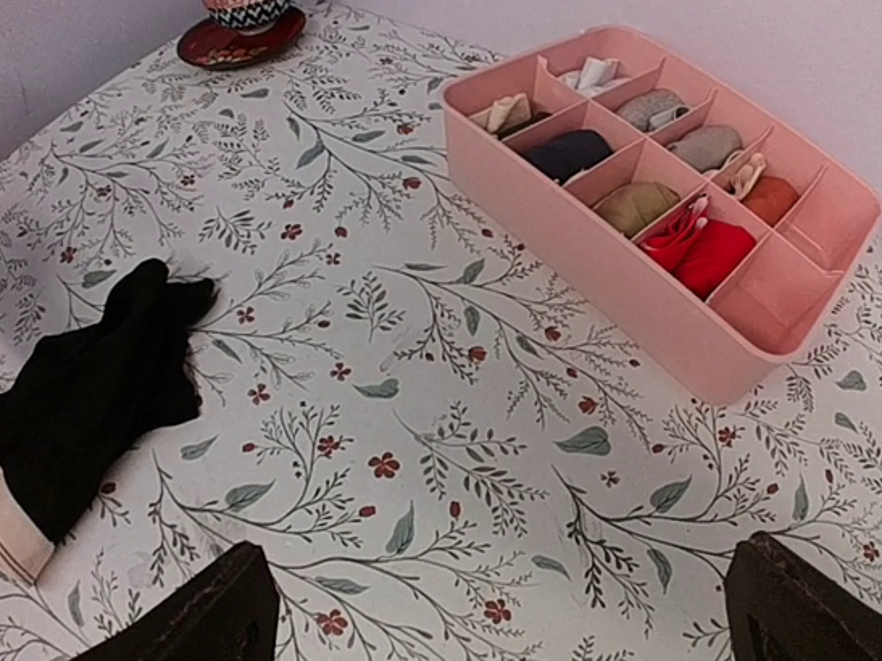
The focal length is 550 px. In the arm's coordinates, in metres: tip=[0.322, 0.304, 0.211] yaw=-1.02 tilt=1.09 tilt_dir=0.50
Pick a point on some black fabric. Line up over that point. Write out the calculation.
Black fabric: at (107, 382)
Going straight down, the gripper lands at: (469, 624)
Error right in the image ≈ -0.223 m
Error up in the image ≈ 0.110 m
Image right, in the arm's axes = (cos(yaw), sin(yaw)) = (cos(-1.02), sin(-1.02)) = (0.523, -0.852)
Image up, in the arm's axes = (-sin(yaw), cos(yaw)) = (0.852, 0.523)
Move = error right * image right + error up * image up = -0.223 * (0.523, -0.852) + 0.110 * (0.852, 0.523) = (-0.023, 0.248) m
Goal = tip + move = (0.322, 0.304) + (-0.023, 0.248) = (0.299, 0.552) m
Distance to move = sqrt((-0.023)^2 + 0.248^2) = 0.249 m
Lined up already (within 0.02 m)? 0.249 >= 0.02, so no
